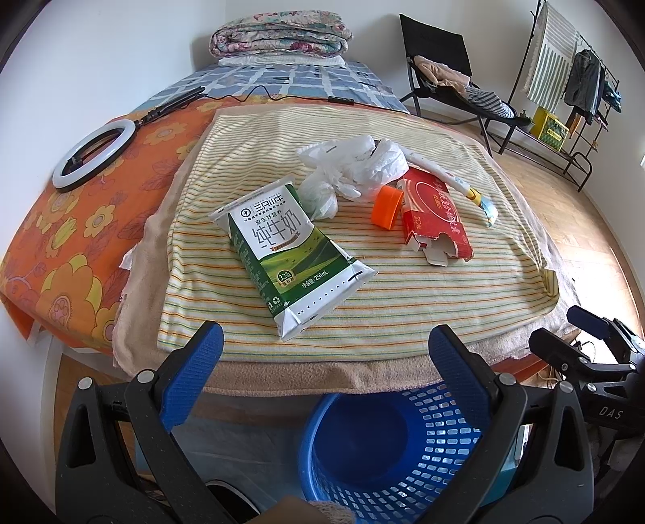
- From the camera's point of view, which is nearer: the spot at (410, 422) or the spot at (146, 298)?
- Pretty sure it's the spot at (146, 298).
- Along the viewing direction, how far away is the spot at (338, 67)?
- Its depth is about 106 centimeters.
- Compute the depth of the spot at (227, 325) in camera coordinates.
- Close to 19 centimeters.
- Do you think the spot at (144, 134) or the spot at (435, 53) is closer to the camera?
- The nearer one is the spot at (144, 134).
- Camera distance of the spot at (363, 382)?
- I'd estimate 18 centimeters.
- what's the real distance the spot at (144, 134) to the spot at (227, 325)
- Roughly 52 centimeters.
